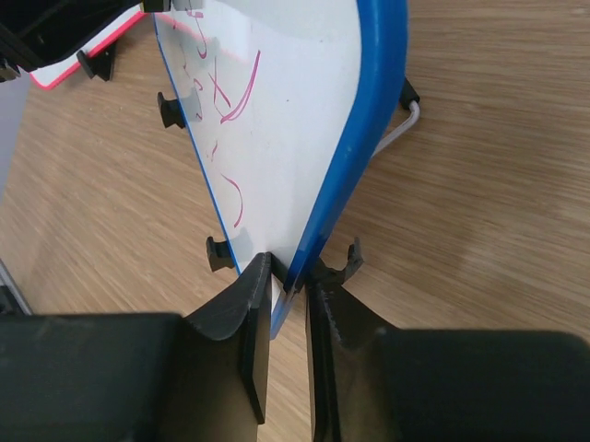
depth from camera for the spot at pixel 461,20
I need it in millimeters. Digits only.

192

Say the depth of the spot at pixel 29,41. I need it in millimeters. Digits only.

161

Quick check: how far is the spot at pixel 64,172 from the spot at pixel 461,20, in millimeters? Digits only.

511

